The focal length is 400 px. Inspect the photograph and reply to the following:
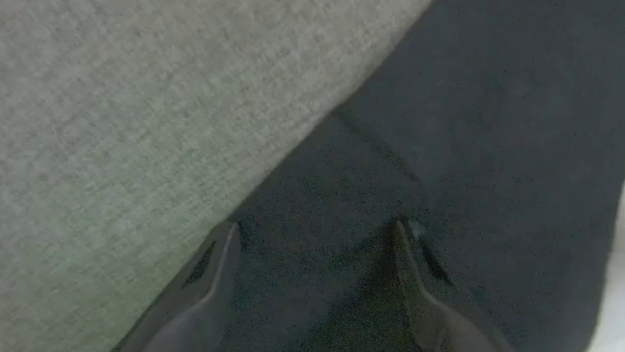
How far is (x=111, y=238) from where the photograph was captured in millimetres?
102

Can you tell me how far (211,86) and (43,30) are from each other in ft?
0.13

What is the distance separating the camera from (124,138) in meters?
0.10

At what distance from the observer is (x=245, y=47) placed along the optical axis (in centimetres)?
9.2

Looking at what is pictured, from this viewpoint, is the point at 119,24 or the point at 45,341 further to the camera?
the point at 45,341

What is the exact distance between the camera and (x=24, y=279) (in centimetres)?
10.5

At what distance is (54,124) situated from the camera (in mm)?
94

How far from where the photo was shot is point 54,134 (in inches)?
3.73

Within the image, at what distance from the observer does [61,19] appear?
0.09 metres

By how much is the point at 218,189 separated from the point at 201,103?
0.02 metres

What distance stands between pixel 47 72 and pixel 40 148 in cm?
1.9

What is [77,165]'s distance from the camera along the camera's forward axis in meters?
0.10

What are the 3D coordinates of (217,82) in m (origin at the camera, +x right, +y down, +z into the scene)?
(-0.022, -0.022, 0.094)

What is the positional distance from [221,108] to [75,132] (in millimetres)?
36

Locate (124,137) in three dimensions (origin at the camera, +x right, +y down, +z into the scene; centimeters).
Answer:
(-4.6, -0.9, 9.6)

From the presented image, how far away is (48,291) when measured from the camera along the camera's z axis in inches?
4.17

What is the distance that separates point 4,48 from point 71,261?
0.179ft

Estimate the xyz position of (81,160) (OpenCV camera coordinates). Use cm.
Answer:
(-5.7, -0.4, 9.6)

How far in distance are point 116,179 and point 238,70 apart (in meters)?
0.04
